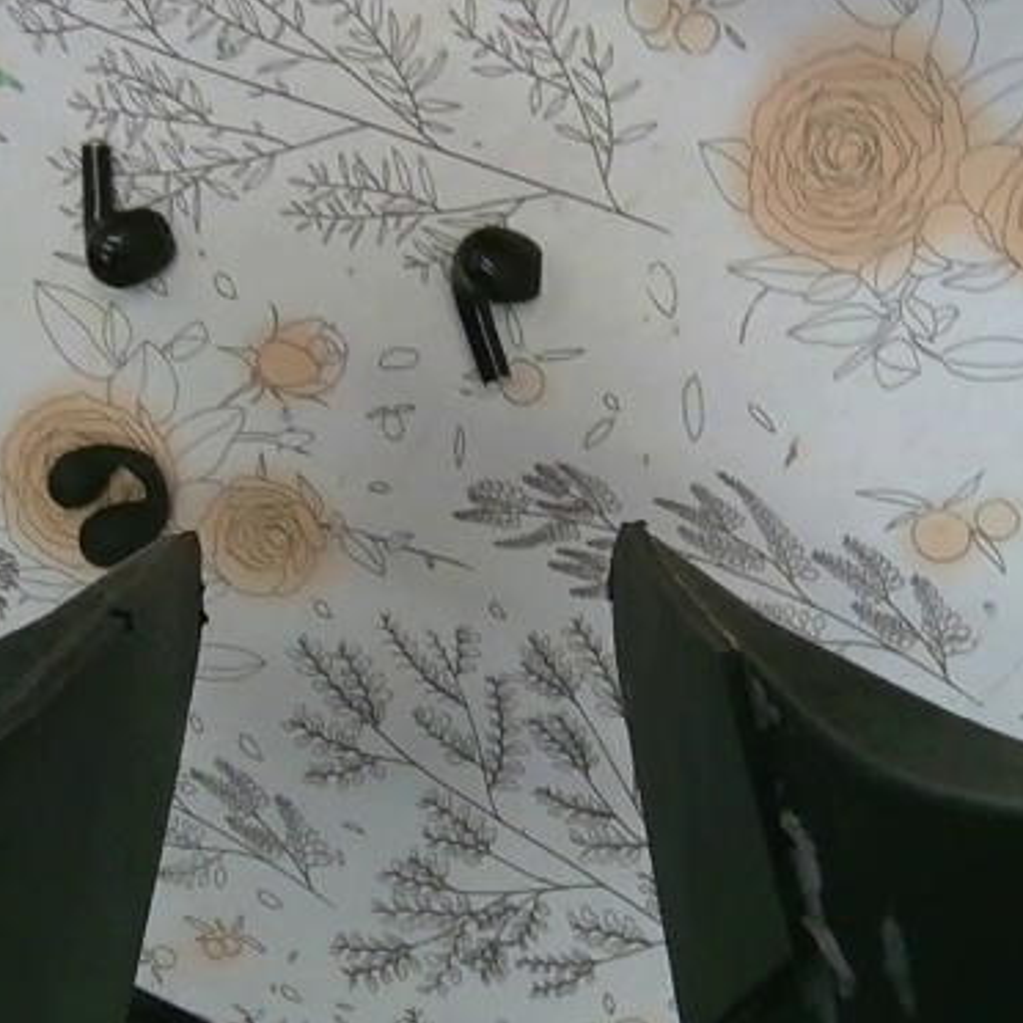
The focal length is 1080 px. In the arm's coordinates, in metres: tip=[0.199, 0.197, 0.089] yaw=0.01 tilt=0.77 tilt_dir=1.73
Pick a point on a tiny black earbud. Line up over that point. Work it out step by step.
Tiny black earbud: pixel (130, 246)
Going straight down, the gripper lands at: (463, 472)
Error right in the picture ≈ -0.067 m
Error up in the picture ≈ 0.047 m
Picture right, in the arm's axes = (cos(yaw), sin(yaw)) = (cos(0.01), sin(0.01)) = (1.000, 0.010)
Picture up, in the arm's axes = (-sin(yaw), cos(yaw)) = (-0.010, 1.000)
Move = error right · picture right + error up · picture up = -0.067 · (1.000, 0.010) + 0.047 · (-0.010, 1.000) = (-0.067, 0.046) m
New position = tip + move = (0.199, 0.197) + (-0.067, 0.046) = (0.132, 0.243) m
Length of the move = √((-0.067)² + 0.046²) = 0.081 m
Lined up to begin with (within 0.02 m)? 0.081 ≥ 0.02, so no
